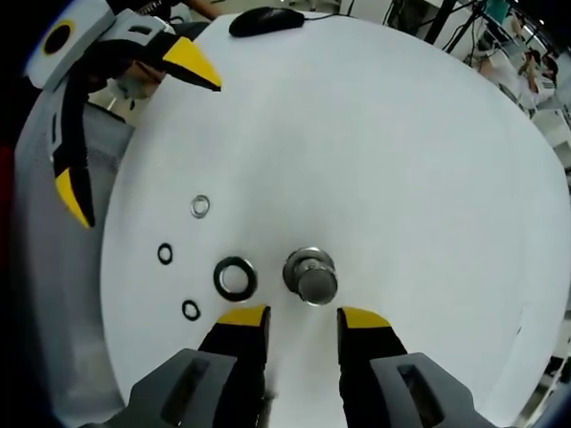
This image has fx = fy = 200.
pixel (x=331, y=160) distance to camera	16 centimeters.
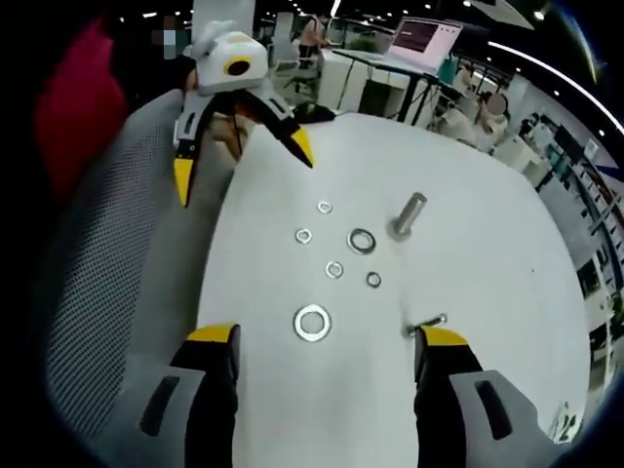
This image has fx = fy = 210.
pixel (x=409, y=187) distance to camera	32 centimeters.
